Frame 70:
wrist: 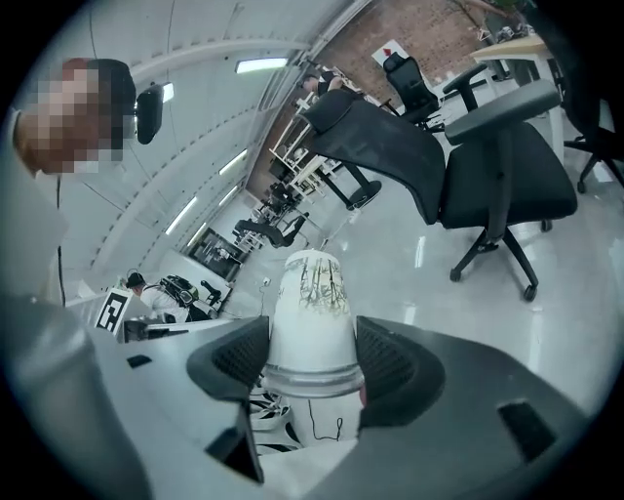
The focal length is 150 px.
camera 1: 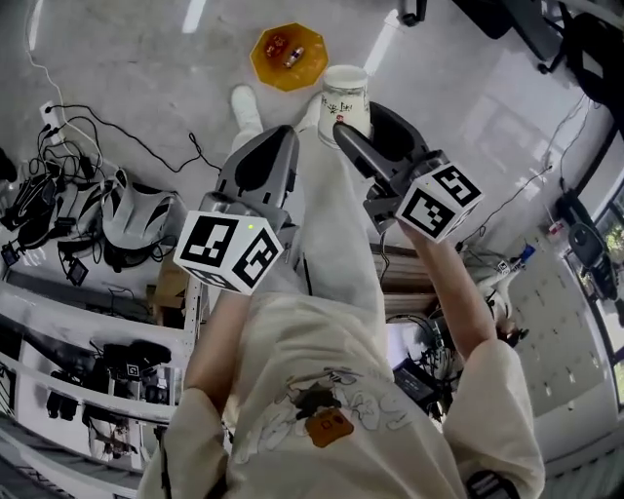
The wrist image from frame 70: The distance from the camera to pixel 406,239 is 1.0 meters.
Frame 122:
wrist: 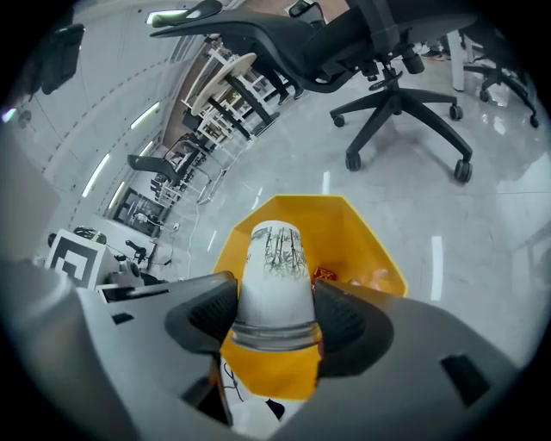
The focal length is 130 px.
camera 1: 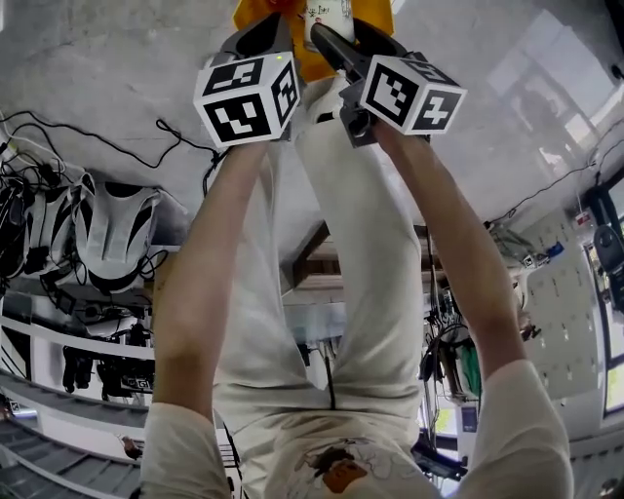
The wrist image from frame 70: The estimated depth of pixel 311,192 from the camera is 4.7 meters.
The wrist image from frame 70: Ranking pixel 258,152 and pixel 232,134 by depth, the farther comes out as pixel 258,152.
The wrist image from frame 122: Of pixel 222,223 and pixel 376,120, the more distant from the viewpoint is pixel 222,223.
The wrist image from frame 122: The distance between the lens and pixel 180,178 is 1.2 meters.
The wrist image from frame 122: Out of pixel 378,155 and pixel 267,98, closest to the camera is pixel 378,155.
